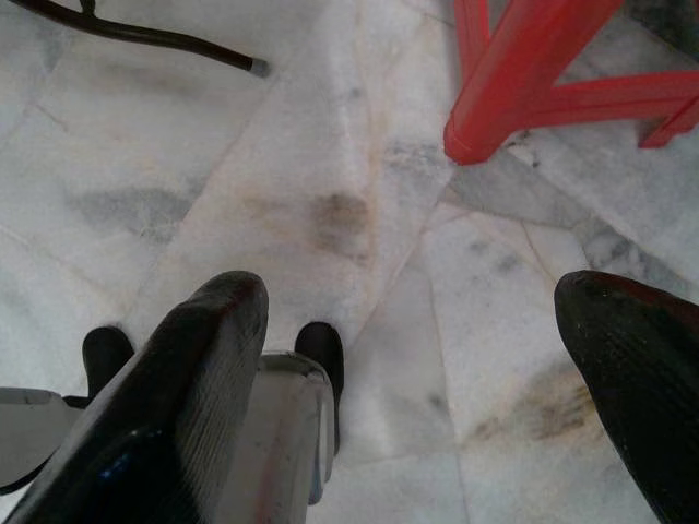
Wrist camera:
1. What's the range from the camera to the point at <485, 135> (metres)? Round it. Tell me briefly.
Roughly 0.57 meters.
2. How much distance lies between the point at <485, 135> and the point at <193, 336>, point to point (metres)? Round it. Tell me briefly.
Roughly 0.57 meters.
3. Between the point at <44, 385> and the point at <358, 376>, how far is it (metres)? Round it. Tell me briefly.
About 0.47 meters, straight-line.
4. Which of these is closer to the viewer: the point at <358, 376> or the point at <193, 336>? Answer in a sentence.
The point at <193, 336> sits closer.
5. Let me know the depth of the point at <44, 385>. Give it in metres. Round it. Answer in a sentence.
I'd say 0.65 meters.
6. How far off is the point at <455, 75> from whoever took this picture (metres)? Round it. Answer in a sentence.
The depth is 0.69 meters.
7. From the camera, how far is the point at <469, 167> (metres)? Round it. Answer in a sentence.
It's roughly 0.67 meters from the lens.
